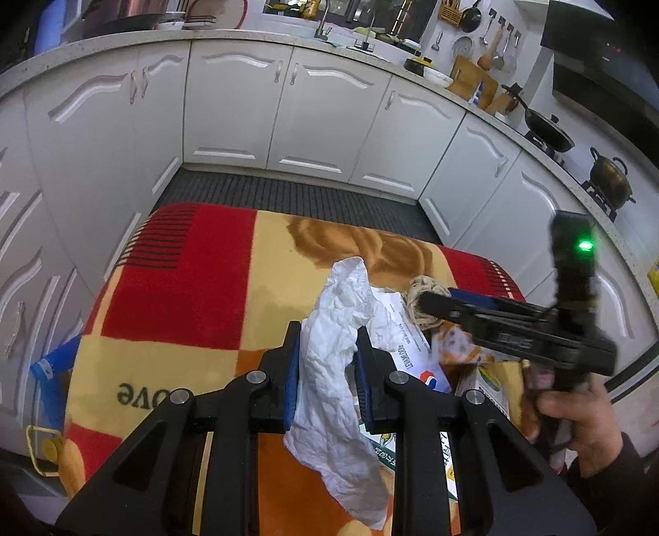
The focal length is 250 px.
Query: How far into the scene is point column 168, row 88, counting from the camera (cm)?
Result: About 64.2 centimeters.
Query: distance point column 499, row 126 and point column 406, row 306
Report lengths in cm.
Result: Roughly 113.0 centimeters.
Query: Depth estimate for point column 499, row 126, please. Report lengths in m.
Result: I'd estimate 0.801 meters.
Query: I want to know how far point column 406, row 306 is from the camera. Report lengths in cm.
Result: It's about 22.6 centimeters away.
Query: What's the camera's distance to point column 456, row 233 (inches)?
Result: About 45.4 inches.
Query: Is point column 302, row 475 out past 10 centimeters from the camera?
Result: yes
